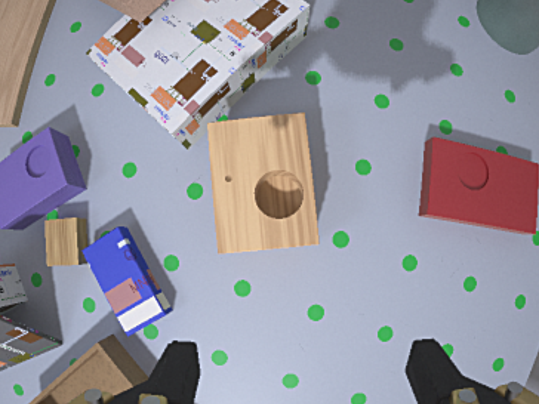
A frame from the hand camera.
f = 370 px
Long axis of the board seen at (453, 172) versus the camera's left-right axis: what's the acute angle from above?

~8°

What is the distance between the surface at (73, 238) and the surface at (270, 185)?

~6.3 inches

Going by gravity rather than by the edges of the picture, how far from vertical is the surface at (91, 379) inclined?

~90°

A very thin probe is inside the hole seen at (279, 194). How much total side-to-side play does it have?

~1.2 inches

